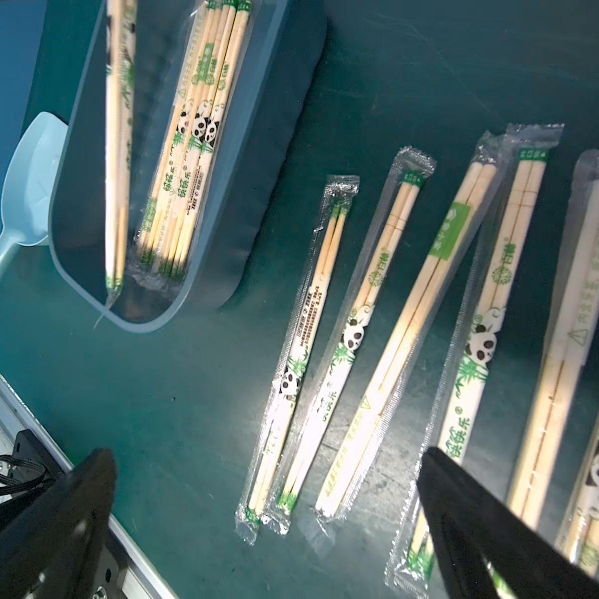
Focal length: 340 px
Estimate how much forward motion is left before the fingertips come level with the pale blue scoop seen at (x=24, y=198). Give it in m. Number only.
0.336
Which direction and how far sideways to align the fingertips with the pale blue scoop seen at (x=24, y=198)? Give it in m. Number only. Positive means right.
-0.281
